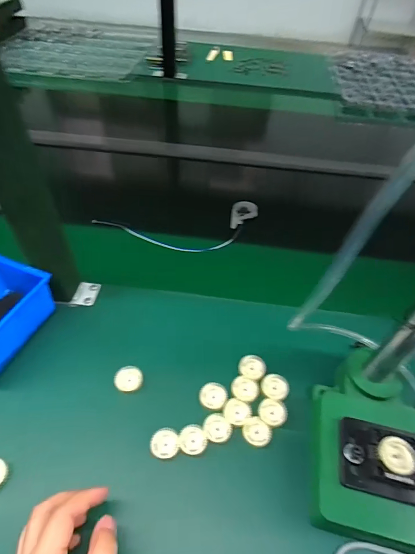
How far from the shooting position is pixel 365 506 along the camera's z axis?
33.0 centimetres

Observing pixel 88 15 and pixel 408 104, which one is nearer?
pixel 408 104

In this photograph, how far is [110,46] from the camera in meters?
1.222

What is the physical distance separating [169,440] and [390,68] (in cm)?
138.9

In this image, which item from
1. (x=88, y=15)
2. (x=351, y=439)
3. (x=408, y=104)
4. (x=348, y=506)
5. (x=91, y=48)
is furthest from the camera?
(x=88, y=15)

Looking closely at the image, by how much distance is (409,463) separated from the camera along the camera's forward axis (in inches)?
12.90

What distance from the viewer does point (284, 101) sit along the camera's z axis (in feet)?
4.039

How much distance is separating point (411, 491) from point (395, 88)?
3.898 feet

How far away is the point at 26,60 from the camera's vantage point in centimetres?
107.9

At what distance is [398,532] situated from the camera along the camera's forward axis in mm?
316

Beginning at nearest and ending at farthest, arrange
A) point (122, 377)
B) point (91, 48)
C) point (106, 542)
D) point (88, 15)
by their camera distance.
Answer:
point (106, 542) → point (122, 377) → point (91, 48) → point (88, 15)

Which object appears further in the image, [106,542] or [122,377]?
[122,377]

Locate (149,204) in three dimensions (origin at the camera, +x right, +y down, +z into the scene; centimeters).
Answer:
(-21.0, -26.3, 126.2)

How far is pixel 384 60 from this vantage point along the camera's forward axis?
49.35 inches

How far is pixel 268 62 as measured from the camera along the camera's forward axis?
1189mm

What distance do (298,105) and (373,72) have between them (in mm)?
269

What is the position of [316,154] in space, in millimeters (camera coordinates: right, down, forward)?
(410, -461, 1304)

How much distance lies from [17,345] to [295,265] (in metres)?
0.562

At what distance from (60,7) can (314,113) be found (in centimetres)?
106.0

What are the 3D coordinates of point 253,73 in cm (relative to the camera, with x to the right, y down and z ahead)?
(15.8, -69.6, 118.3)

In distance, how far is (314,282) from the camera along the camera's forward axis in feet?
2.459

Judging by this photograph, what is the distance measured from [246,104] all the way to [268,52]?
0.186 metres
